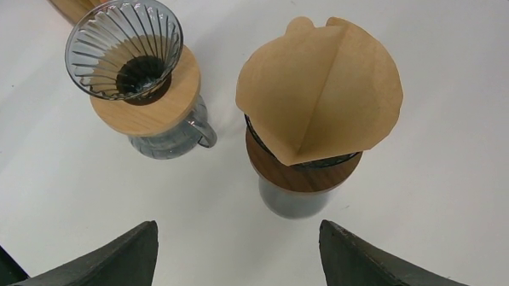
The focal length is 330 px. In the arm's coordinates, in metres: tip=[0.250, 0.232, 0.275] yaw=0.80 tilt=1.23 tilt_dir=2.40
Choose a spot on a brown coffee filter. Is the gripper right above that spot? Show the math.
Brown coffee filter: pixel (320, 93)
Spot straight below the gripper: (259, 275)
Error right in the picture ≈ 0.057 m
Error up in the picture ≈ 0.122 m
Picture right, in the arm's axes = (cos(yaw), sin(yaw)) = (cos(0.80), sin(0.80)) = (0.697, 0.717)
Picture up, in the arm's axes = (-sin(yaw), cos(yaw)) = (-0.717, 0.697)
Move = error right × picture right + error up × picture up = 0.057 × (0.697, 0.717) + 0.122 × (-0.717, 0.697) = (-0.048, 0.126) m
Goal = tip + move = (0.250, 0.232) + (-0.048, 0.126) = (0.202, 0.358) m
Length of the move = √((-0.048)² + 0.126²) = 0.135 m
Lined up (within 0.02 m)? 0.135 ≥ 0.02, so no
